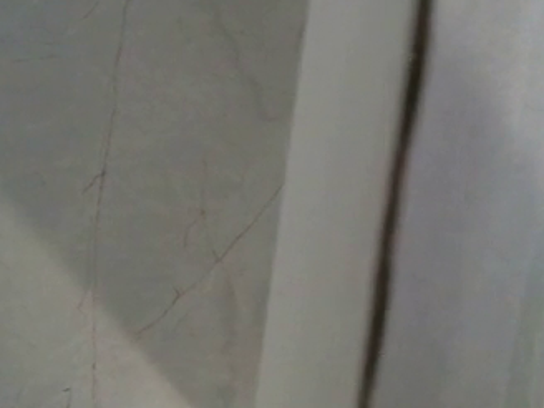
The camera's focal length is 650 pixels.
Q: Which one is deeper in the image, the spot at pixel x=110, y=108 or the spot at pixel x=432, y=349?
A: spot at pixel x=110, y=108
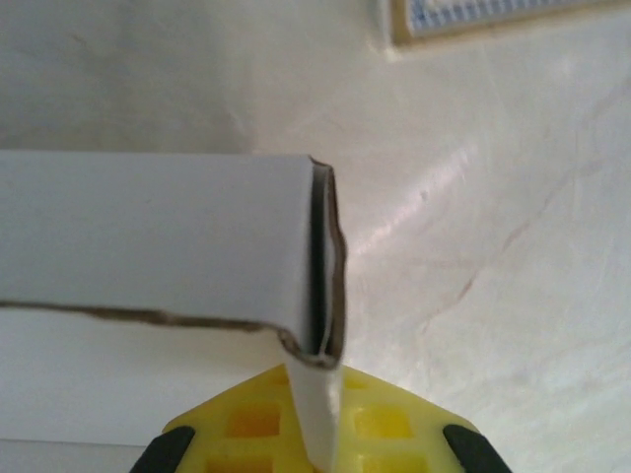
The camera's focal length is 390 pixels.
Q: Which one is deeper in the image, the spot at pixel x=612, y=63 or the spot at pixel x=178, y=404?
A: spot at pixel x=178, y=404
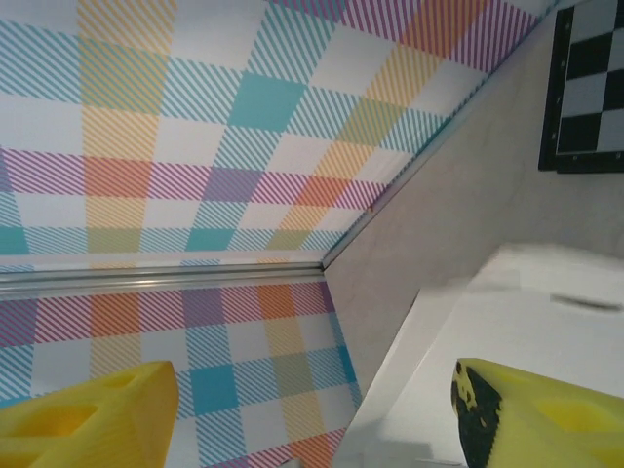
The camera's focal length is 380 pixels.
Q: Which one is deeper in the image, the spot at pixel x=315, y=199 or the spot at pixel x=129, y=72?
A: spot at pixel x=315, y=199
